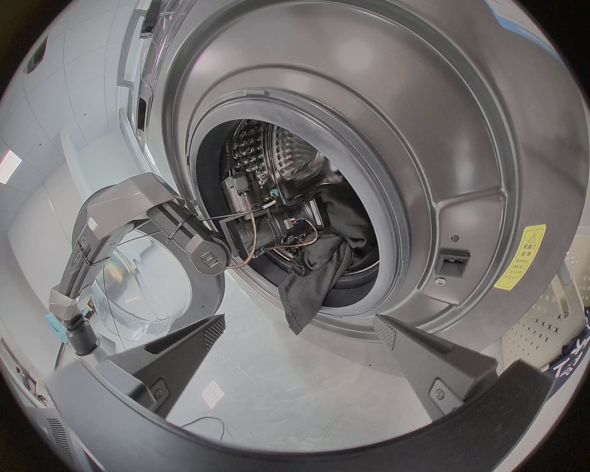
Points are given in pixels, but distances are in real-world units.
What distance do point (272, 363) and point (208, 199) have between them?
0.534 metres

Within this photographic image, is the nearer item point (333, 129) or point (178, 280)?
point (333, 129)

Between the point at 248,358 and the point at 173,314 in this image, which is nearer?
the point at 173,314

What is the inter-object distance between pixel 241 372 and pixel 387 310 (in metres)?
0.572

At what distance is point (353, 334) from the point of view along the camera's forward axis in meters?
0.243

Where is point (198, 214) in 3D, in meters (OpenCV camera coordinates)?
(-0.205, -0.046, 0.308)

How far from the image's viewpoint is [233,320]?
648 mm

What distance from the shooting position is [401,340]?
0.064 meters

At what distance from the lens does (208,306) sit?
37.3 centimetres

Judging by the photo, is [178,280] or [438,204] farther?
[178,280]

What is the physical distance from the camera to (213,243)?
0.639 ft

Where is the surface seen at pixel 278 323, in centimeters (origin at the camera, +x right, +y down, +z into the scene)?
(-6.1, 33.2, 55.5)

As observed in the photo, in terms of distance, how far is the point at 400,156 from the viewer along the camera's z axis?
66mm

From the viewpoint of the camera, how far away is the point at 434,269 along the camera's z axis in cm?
9.1

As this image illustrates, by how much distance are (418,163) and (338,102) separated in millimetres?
52

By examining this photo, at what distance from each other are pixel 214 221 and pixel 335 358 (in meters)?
0.494

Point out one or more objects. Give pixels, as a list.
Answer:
- bright light panel (8, 166)

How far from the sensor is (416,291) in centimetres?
11.7
